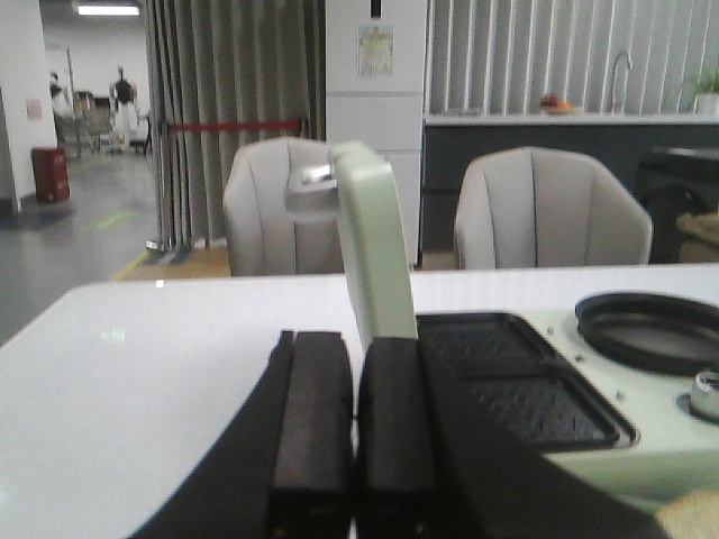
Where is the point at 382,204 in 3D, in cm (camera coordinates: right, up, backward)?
(1.3, 2.3, -31.8)

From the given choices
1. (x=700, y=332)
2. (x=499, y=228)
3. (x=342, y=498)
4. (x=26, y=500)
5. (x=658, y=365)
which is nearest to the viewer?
(x=342, y=498)

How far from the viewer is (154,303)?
795 mm

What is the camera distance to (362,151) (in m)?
0.417

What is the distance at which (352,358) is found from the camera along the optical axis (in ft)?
2.048

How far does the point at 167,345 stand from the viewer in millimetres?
664

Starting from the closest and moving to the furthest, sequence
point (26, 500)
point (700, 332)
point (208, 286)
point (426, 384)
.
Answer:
1. point (426, 384)
2. point (26, 500)
3. point (700, 332)
4. point (208, 286)

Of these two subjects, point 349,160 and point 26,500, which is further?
point 26,500

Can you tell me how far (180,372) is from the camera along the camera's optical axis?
1.962 feet

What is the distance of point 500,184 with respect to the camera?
1.392m

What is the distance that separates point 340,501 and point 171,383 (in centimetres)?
54.8

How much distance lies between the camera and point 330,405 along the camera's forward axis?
0.089 metres

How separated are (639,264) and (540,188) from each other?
0.295 metres

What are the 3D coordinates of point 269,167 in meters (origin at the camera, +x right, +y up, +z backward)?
(-0.281, 0.235, -1.692)

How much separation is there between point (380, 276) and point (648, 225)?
117.2cm

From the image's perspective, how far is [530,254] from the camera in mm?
1413

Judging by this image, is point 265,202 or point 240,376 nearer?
point 240,376

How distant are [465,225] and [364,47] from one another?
2.040 meters

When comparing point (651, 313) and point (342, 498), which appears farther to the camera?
point (651, 313)

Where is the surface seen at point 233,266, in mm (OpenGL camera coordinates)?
(-372, -65, -1609)

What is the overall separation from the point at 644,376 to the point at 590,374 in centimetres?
4.5

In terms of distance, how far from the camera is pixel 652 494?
1.249 ft

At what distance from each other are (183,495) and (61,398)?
1.851 ft
